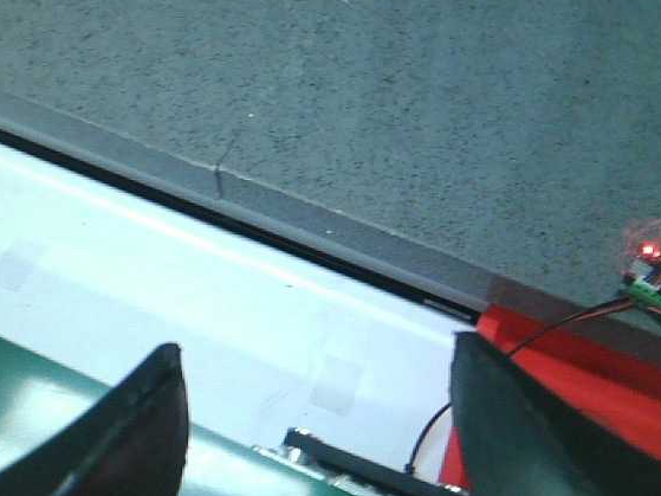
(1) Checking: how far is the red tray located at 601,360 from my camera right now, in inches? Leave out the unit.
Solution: 17.0
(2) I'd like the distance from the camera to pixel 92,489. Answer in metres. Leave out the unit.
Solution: 0.070
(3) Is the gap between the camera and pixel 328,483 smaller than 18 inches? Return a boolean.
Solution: true
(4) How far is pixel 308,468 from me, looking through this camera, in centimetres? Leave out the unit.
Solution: 36.0
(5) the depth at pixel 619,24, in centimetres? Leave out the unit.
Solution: 53.2
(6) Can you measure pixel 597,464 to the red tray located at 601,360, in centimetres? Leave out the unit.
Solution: 39.9
